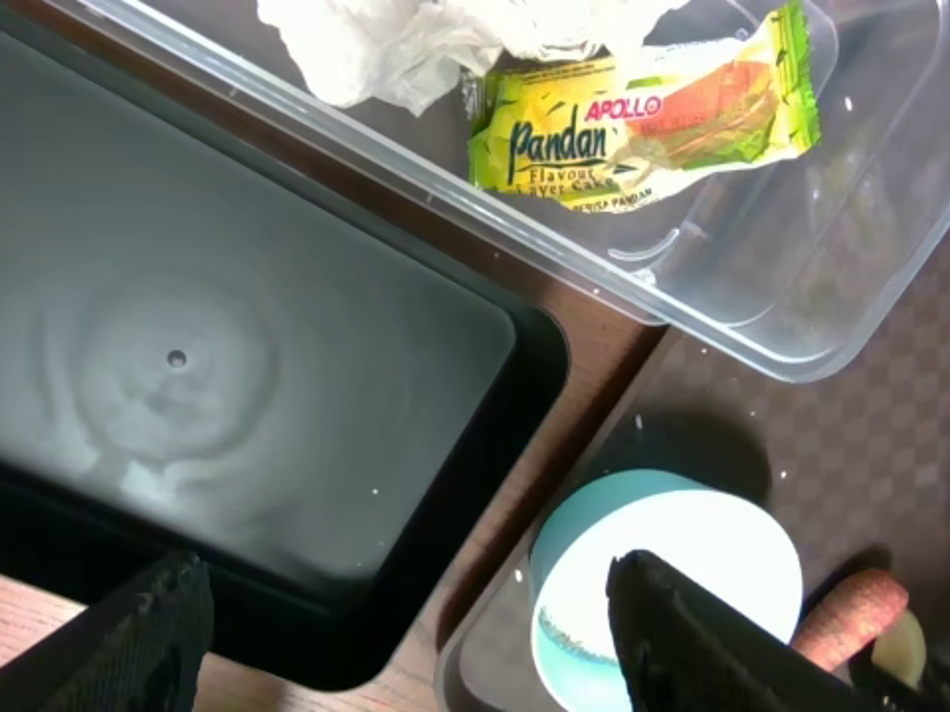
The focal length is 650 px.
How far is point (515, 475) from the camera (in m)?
0.300
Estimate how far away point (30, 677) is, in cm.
6.1
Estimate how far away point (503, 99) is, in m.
0.233
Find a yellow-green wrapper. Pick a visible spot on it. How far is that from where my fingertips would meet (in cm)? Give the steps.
Where the fingertips would meet: at (399, 583), depth ≈ 9.5 cm
Yellow-green wrapper: at (602, 131), depth ≈ 24.9 cm
Forward = object depth − fingertip depth = 24.9 − 9.5 = 15.4 cm
Right of the fingertips ≈ 7.7 cm
Down from the fingertips ≈ -12.1 cm
Straight-line distance = √(forward² + right² + down²) = √(15.4² + 7.7² + (-12.1)²) = 21.0 cm
